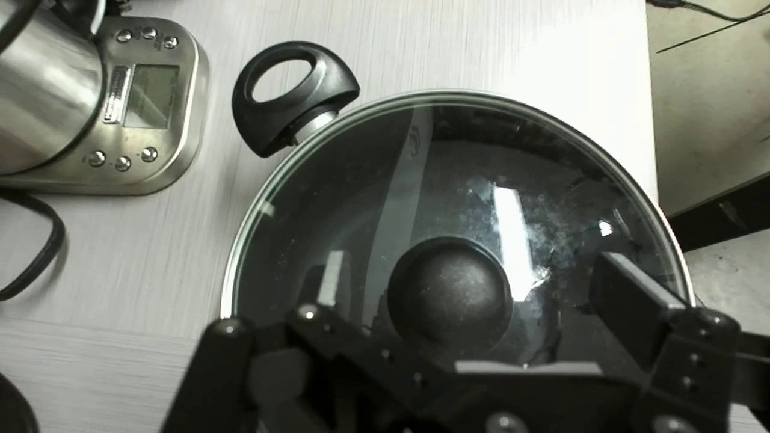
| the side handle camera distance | 0.279 meters |
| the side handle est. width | 0.080 meters |
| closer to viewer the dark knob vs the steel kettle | the dark knob |
